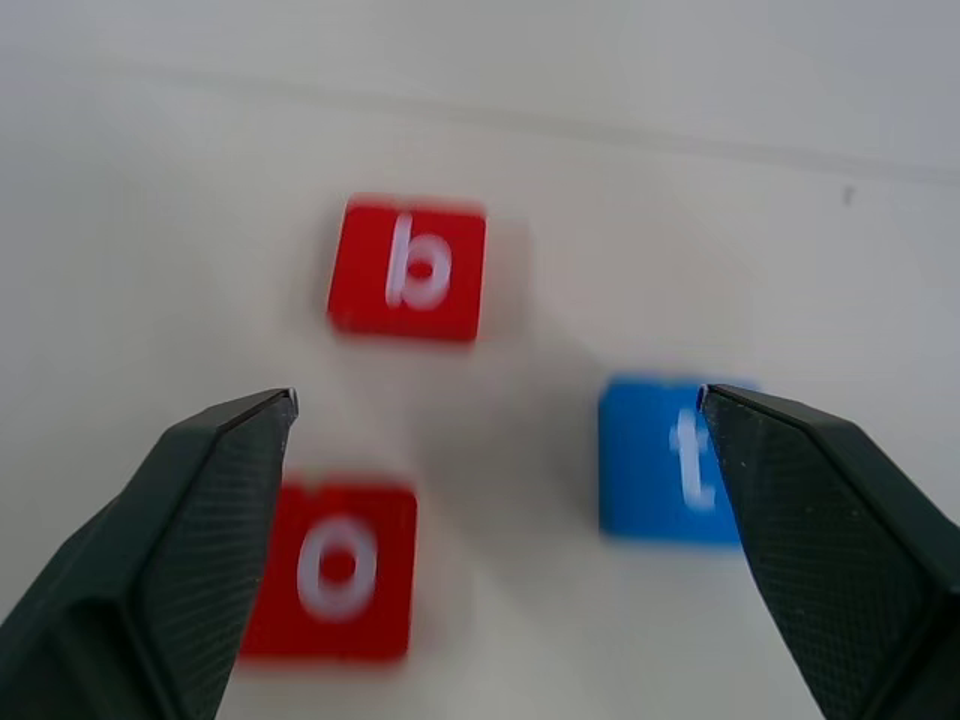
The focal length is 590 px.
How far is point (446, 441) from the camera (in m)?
0.128
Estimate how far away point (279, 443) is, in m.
0.091
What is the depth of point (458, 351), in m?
0.137
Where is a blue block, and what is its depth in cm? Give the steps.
Location: (662, 483)
Edge pixels: (669, 383), (669, 540)
Apparent span = 540 - 383 = 157 px
True span: about 3.1 cm
Depth = focal length * true span / apparent span = 590 * 3.1 / 157 = 11.6 cm
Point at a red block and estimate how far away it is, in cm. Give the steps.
Location: (335, 596)
Edge pixels: (324, 657), (334, 482)
Apparent span = sqrt((334 - 324)^2 + (657 - 482)^2) = 175 px
True span: about 3.0 cm
Depth = focal length * true span / apparent span = 590 * 3.0 / 175 = 10.1 cm
